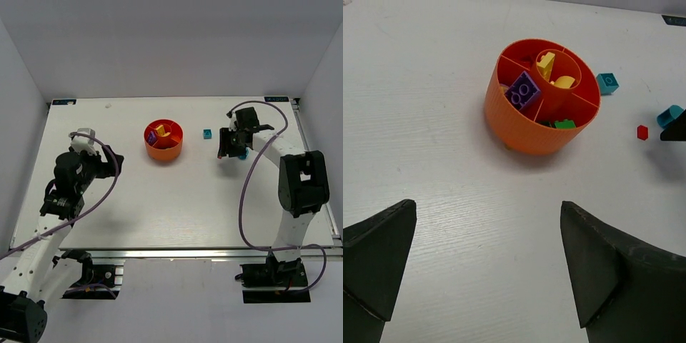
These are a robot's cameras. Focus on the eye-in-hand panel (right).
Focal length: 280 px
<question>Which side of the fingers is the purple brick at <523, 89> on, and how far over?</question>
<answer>Best guess: 1.4 inches to the right.</answer>
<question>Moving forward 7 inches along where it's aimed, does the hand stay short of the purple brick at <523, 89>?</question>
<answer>yes</answer>
